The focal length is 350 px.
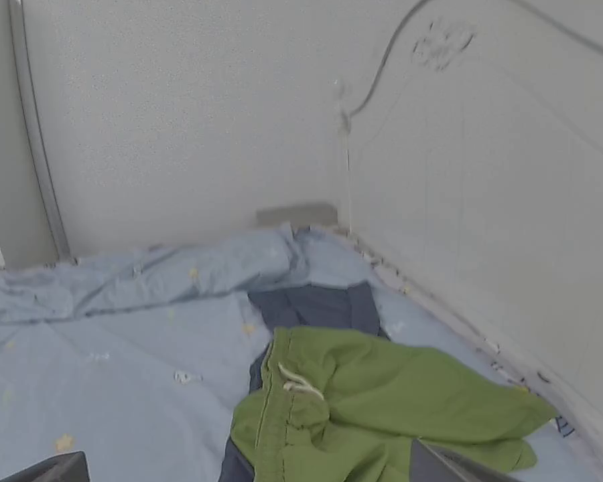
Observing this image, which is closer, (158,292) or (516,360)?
(516,360)

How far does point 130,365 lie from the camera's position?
0.579 metres

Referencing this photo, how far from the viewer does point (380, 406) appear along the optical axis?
1.373 feet

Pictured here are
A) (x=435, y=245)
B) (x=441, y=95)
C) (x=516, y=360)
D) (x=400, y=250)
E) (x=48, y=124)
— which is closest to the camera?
(x=516, y=360)

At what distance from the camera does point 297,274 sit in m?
0.929

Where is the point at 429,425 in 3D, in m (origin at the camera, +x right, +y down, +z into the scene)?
(0.166, 0.222, 0.389)

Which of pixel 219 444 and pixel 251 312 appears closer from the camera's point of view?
pixel 219 444

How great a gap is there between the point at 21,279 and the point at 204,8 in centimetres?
154.0

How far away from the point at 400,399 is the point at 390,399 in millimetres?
14

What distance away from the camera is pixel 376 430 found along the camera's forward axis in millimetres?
402

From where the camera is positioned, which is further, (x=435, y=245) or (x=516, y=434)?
(x=435, y=245)

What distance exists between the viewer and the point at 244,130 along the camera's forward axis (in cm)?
179.0

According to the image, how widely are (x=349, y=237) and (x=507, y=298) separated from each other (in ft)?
2.543

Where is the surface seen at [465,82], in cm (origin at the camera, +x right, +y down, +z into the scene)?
(30.2, -28.8, 59.3)

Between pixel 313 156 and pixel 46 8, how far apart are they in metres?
1.682

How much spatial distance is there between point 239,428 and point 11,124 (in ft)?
6.184

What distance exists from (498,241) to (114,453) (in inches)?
27.18

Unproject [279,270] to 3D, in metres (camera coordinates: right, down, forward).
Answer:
(-0.057, 0.076, 0.911)

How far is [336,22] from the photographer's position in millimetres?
1196

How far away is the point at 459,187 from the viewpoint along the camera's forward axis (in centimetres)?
66.8

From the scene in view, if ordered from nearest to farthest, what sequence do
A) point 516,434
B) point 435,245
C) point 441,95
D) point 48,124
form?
point 516,434 → point 441,95 → point 435,245 → point 48,124

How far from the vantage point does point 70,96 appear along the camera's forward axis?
60.30 inches

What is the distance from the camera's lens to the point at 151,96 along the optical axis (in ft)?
5.379
